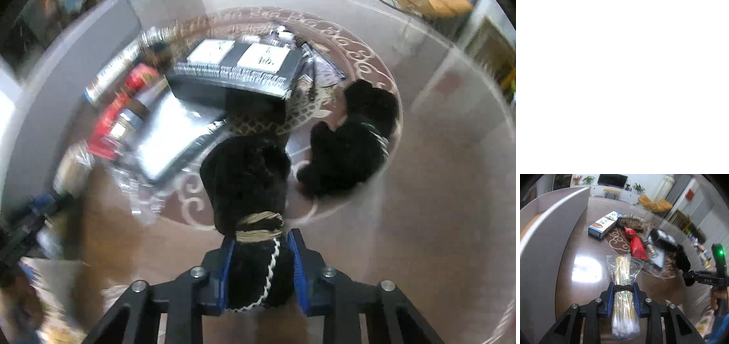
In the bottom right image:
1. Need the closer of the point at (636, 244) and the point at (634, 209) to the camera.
The point at (636, 244)
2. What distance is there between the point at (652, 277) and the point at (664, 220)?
60.6 cm
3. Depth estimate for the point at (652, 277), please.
19.6 cm
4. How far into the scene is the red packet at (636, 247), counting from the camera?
20.4 cm
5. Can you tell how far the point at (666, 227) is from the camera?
46.0 cm
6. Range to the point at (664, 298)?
17.6 cm
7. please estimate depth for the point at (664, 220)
55.2 cm
